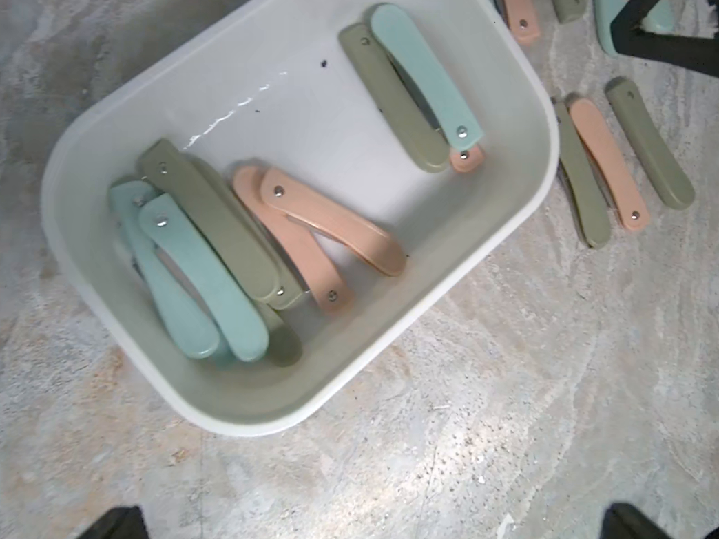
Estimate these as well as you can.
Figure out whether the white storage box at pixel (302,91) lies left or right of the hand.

Left.

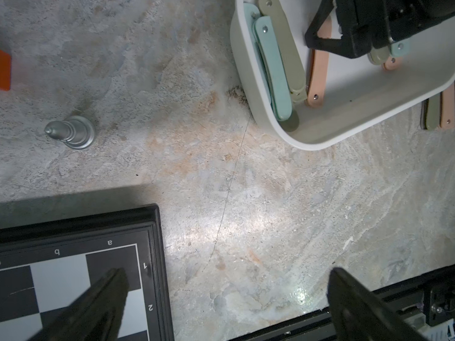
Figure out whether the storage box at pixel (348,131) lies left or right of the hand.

Right.

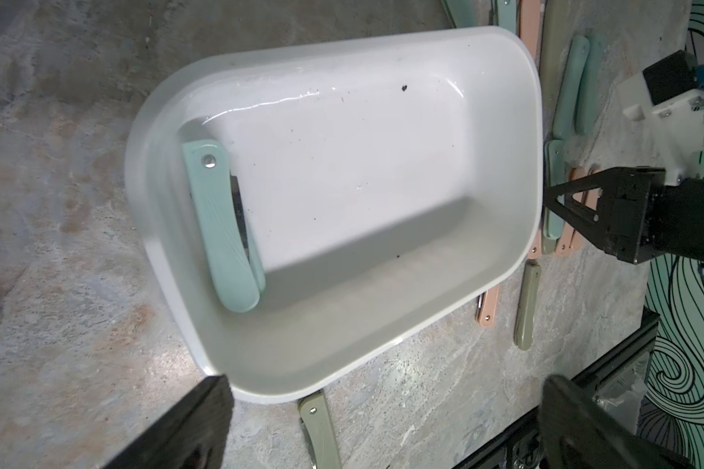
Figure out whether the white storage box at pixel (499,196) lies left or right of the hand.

Right.

